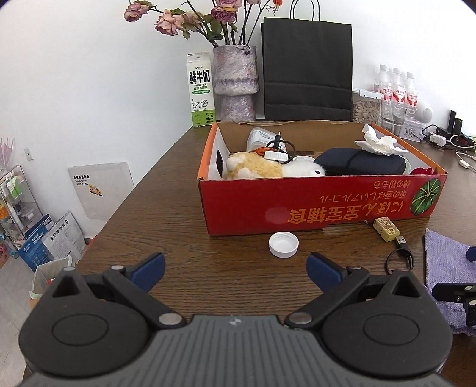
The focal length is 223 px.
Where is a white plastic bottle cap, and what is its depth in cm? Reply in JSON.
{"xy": [283, 244], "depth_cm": 21.9}
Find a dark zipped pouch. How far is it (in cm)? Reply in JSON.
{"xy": [359, 162], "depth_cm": 26.6}
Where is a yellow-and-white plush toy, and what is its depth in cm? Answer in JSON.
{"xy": [262, 170], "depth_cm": 24.9}
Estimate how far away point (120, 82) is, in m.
0.687
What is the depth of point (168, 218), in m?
0.284
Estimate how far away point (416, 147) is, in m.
0.494
